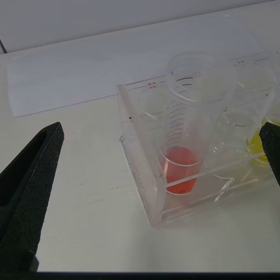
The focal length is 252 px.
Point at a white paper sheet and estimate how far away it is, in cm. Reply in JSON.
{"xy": [70, 78], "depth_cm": 28.1}
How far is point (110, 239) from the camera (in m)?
0.189
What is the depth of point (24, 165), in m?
0.091
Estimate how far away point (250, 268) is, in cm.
17.8
